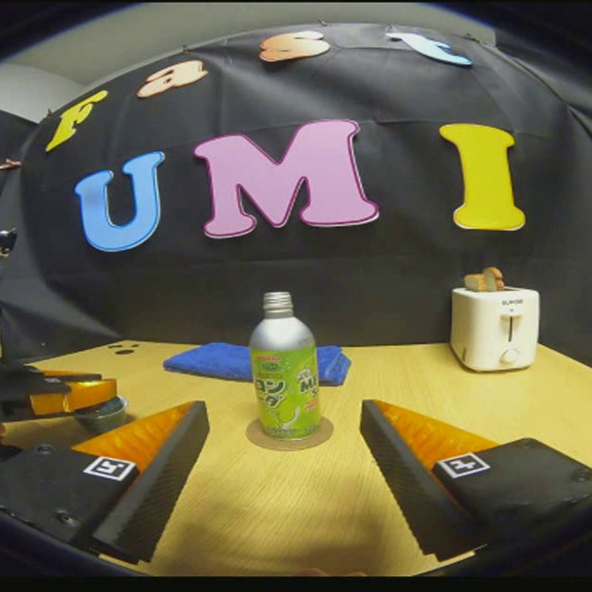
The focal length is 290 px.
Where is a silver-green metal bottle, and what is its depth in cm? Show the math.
Location: (285, 373)
Edges: (252, 369), (318, 362)
Size in pixels = √((318 - 252)² + (369 - 362)²) = 66 px
Physical size ≈ 6.4 cm
Distance = focal length · physical size / size in pixels = 290 · 6.4 / 66 = 28.1 cm
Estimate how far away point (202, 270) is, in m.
0.62
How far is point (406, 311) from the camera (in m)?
0.56
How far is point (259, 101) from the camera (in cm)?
45.9
